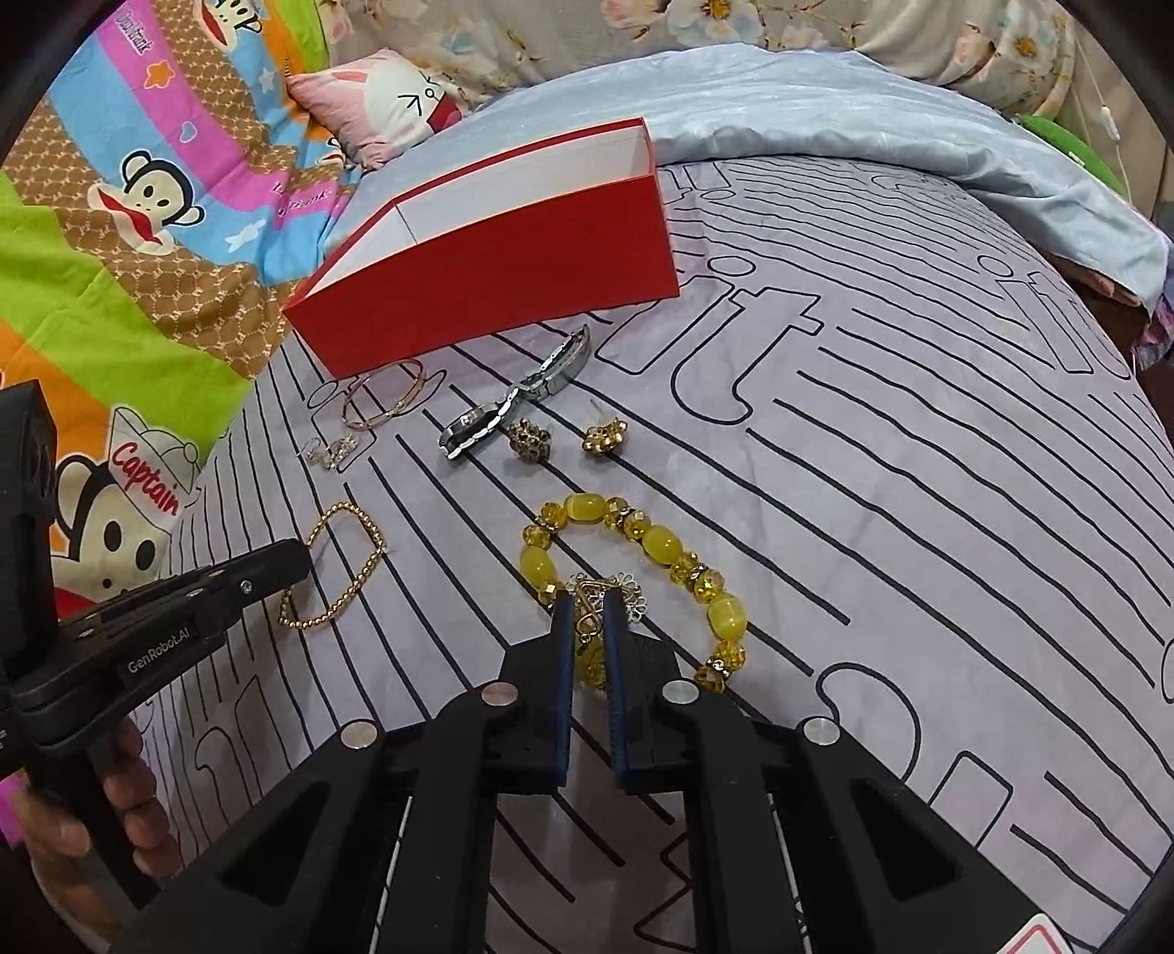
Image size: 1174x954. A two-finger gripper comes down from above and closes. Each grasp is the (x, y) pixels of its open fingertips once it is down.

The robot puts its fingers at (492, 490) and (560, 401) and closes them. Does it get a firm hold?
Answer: Yes

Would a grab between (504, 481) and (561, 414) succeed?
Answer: Yes

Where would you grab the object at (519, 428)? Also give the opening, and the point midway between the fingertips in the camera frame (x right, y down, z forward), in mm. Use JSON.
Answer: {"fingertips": [[506, 477], [557, 417]], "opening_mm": 32, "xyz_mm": [-22, -19, 177]}

